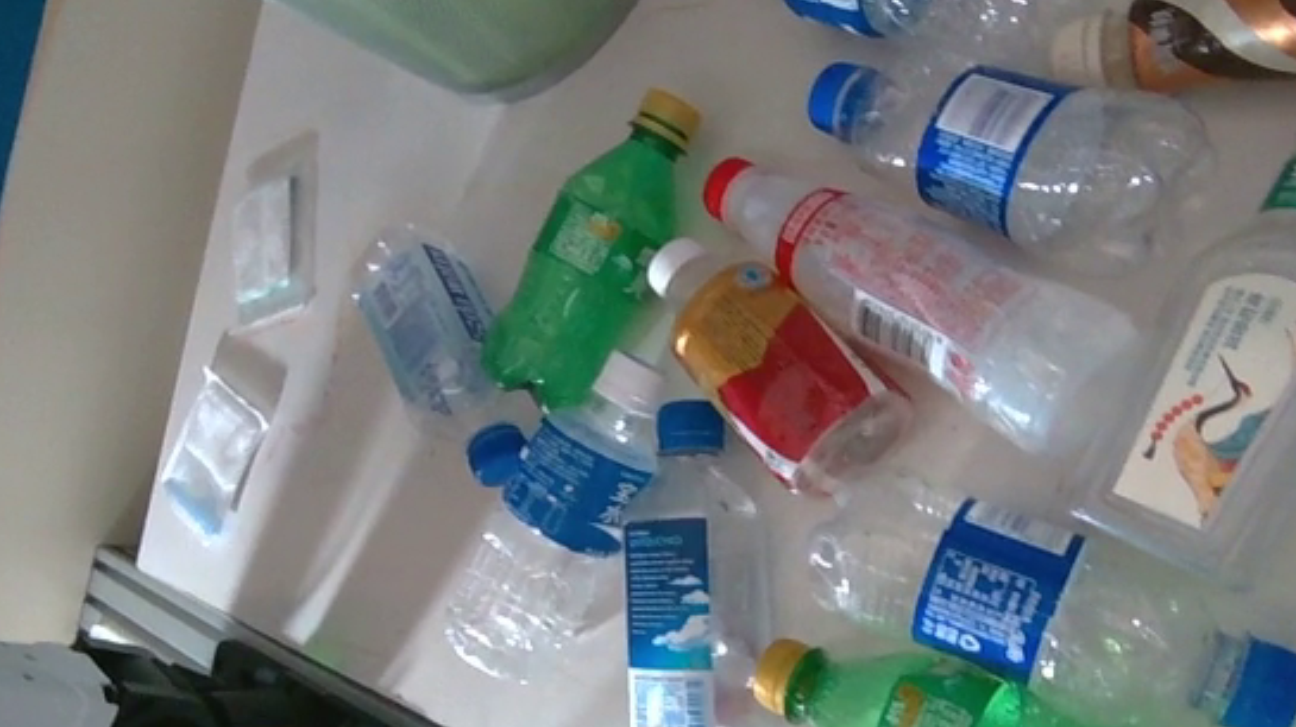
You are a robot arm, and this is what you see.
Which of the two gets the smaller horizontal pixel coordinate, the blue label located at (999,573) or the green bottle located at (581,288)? the green bottle
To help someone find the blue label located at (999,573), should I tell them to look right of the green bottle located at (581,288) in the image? yes
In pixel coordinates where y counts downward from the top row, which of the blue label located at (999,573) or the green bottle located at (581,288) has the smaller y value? the green bottle
